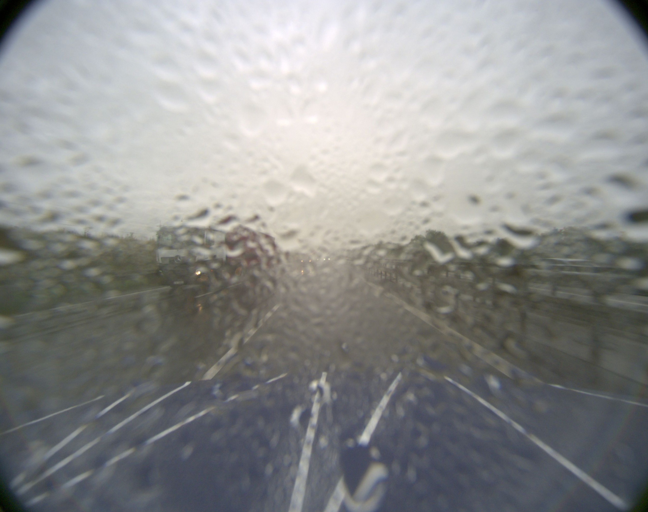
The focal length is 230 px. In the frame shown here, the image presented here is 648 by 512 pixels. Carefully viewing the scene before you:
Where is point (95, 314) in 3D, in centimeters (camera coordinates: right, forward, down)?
(-714, 708, 175)

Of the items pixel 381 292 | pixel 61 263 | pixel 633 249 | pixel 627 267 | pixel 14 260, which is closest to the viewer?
pixel 381 292

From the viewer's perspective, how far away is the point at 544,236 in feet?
104

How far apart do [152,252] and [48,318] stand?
2054cm

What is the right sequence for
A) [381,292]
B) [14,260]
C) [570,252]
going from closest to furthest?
[381,292] < [14,260] < [570,252]

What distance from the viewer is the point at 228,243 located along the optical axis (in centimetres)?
1418

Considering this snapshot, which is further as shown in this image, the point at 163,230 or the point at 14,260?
the point at 14,260

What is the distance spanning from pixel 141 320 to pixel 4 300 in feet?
26.7

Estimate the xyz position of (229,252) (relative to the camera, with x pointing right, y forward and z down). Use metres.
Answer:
(-6.01, 14.30, -0.36)

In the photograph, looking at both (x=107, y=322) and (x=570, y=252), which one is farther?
(x=570, y=252)

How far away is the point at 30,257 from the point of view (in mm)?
13772

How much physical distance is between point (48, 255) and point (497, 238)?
5357 centimetres

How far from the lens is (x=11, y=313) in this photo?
880cm

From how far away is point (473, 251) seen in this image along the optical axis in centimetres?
4535

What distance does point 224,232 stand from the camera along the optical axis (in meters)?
13.8

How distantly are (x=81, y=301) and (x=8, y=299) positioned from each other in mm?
2249

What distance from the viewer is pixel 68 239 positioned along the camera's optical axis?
16766 millimetres

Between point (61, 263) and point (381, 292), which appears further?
point (61, 263)

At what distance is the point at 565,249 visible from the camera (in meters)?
28.7

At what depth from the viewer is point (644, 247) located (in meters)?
20.3

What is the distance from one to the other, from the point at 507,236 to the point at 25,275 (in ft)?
175

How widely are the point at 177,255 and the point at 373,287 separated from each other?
992cm

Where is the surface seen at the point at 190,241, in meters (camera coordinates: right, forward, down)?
(-7.84, 13.27, -1.00)
